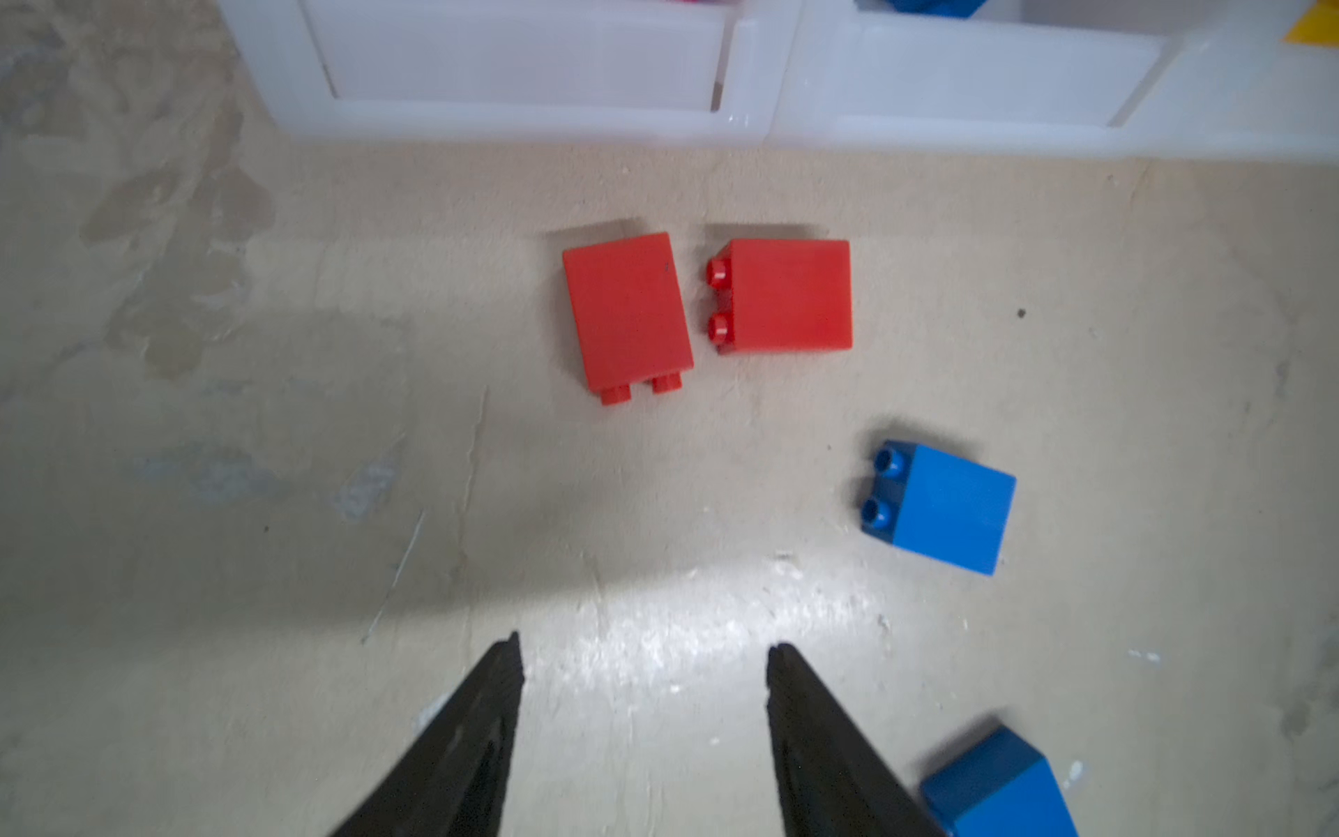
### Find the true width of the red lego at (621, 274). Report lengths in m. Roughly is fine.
0.03 m.

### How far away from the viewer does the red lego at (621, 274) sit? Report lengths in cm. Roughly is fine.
14 cm.

